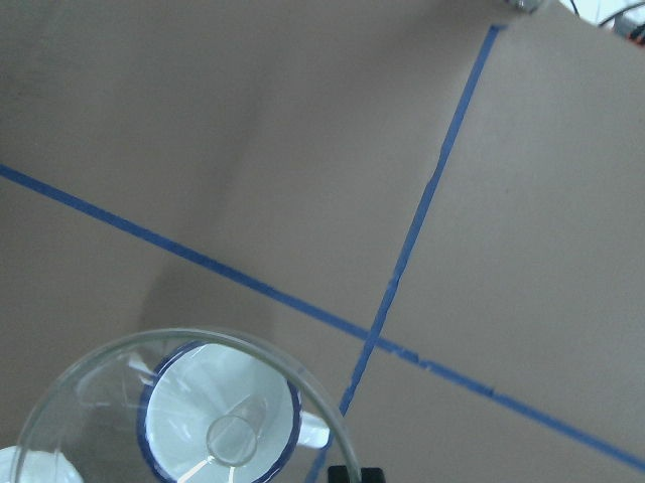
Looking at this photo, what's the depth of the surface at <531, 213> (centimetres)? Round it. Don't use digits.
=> fifty-one centimetres
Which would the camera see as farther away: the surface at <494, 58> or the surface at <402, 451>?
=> the surface at <494, 58>
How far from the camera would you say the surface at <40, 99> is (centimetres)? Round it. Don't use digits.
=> forty-three centimetres
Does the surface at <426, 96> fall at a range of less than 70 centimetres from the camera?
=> yep
